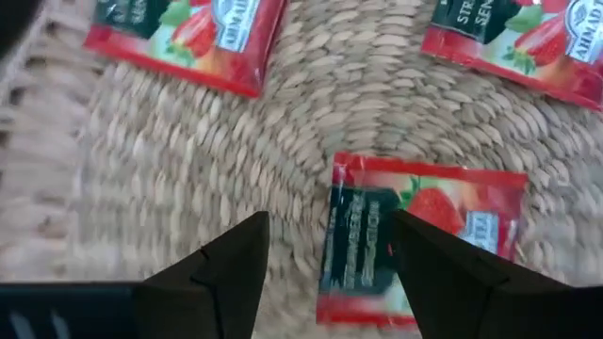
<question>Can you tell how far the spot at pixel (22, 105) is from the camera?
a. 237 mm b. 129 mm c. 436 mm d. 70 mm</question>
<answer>b</answer>
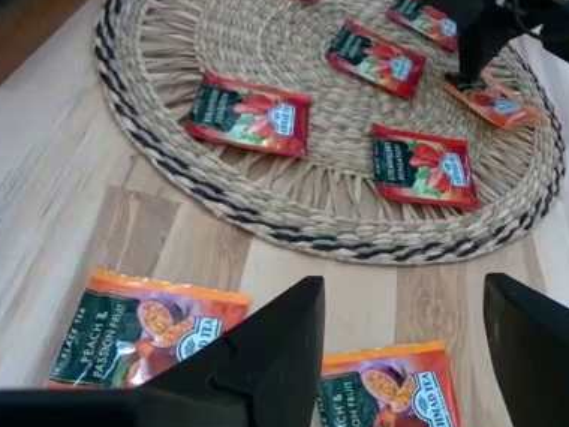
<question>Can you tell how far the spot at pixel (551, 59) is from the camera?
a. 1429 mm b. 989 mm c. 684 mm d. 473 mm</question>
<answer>d</answer>
